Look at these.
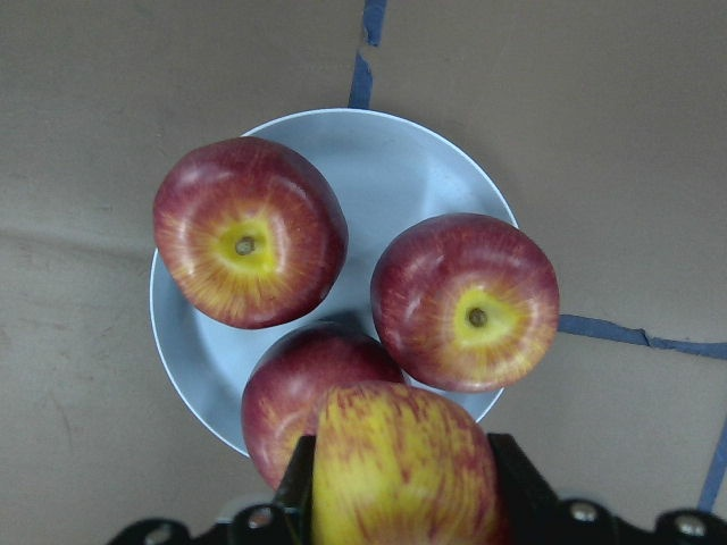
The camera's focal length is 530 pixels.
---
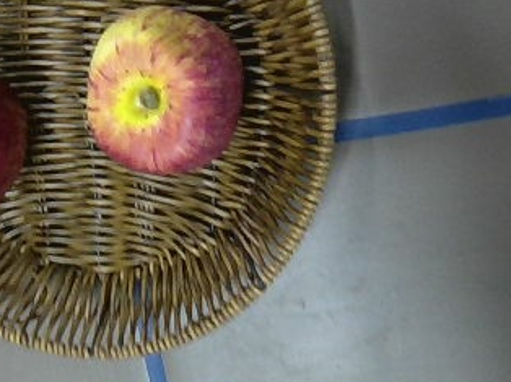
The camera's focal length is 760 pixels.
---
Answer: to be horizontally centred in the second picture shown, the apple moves right.
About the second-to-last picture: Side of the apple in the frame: left.
